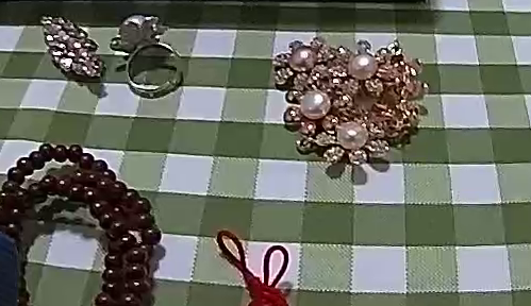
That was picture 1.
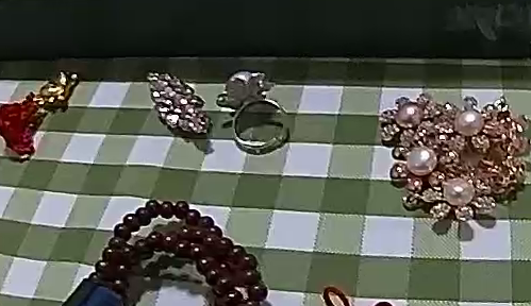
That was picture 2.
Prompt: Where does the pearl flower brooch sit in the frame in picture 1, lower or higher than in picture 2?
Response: higher

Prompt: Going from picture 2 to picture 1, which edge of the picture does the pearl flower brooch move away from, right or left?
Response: right

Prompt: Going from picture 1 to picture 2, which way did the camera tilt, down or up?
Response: up

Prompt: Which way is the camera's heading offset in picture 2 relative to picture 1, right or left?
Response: left

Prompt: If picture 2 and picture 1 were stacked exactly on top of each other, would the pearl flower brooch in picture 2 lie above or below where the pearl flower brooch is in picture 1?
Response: below

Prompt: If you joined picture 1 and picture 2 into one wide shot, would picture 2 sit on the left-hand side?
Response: yes

